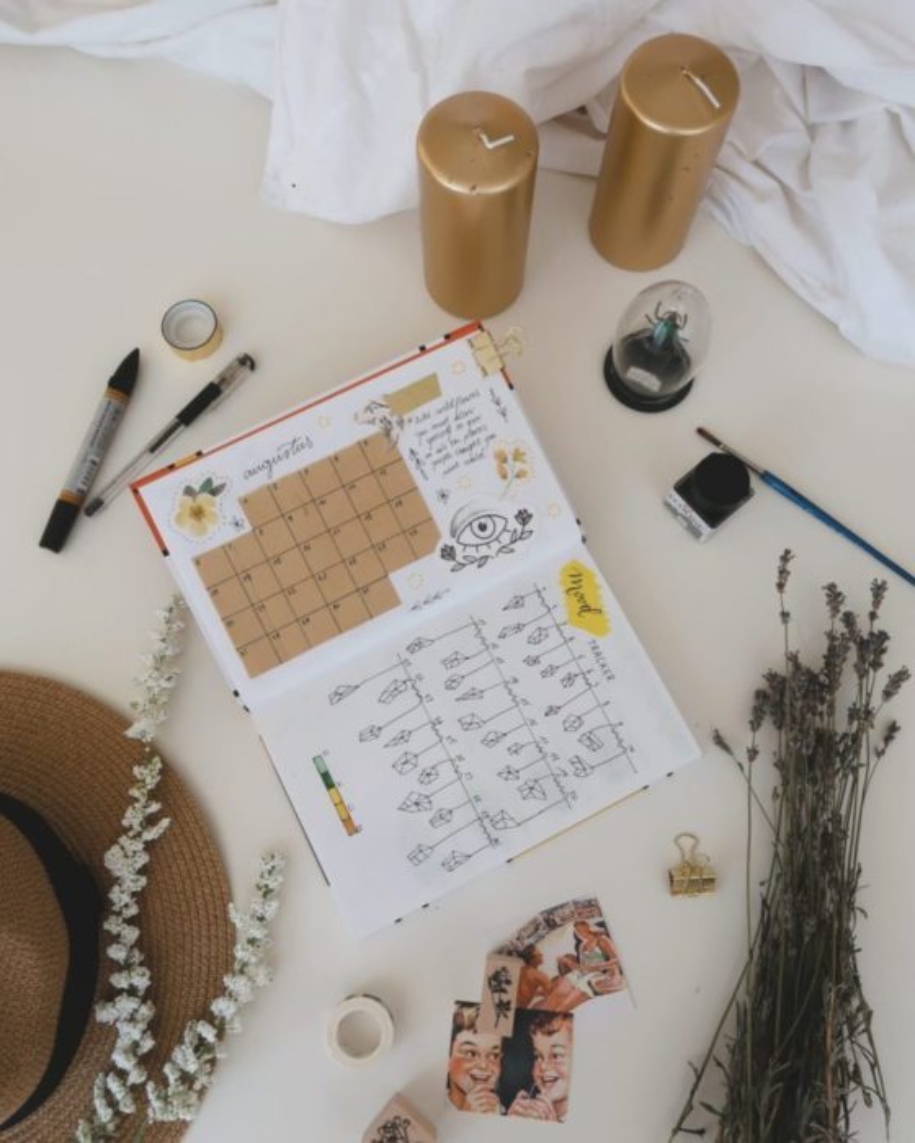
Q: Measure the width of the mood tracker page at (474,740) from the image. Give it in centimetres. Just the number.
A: 13.6
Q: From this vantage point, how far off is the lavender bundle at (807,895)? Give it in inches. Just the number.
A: 31.3
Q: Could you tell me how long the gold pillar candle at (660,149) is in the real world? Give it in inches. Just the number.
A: 5.2
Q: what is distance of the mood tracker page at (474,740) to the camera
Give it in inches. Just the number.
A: 32.6
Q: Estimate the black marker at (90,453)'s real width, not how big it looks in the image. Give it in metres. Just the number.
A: 0.015
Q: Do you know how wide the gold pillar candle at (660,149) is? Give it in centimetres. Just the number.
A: 6.0
